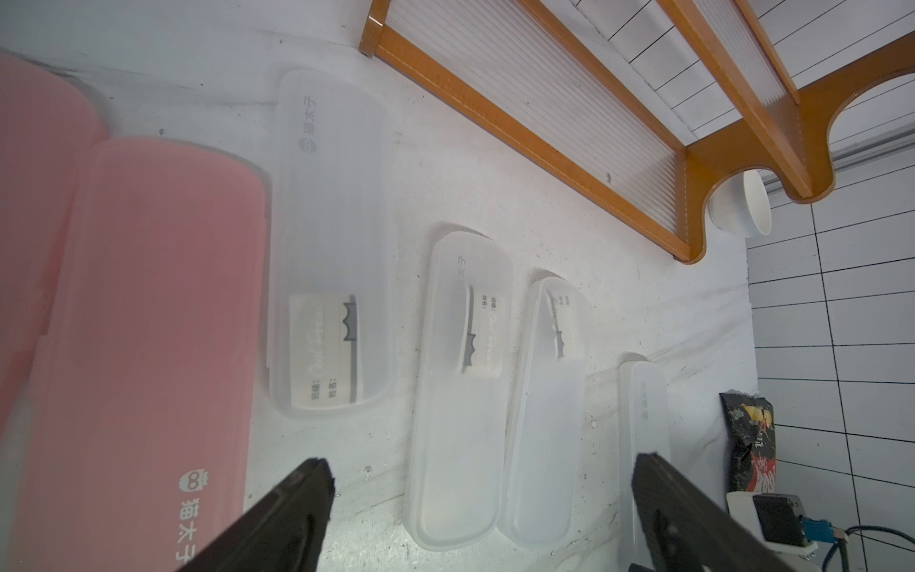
(1) Starting from the middle of the photo, should the arm slide right or left to avoid the pink pencil case at (131, 489)?
Solution: right
(2) Cutting the print down the middle and keeping only the left piece, would you still have most of the pink pencil case at (131, 489)?
Solution: yes
